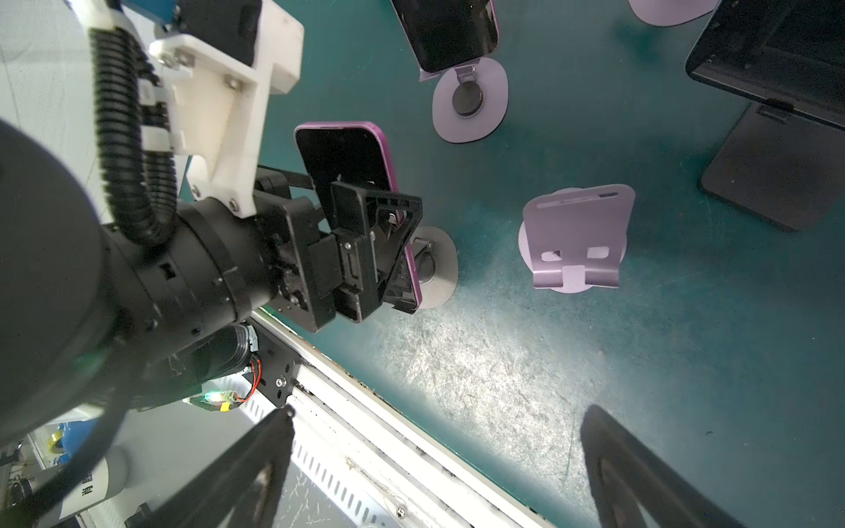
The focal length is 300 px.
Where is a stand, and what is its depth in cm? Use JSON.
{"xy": [439, 265], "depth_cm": 31.3}
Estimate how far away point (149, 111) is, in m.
0.111
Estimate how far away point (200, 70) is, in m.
0.121
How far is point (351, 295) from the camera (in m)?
0.155
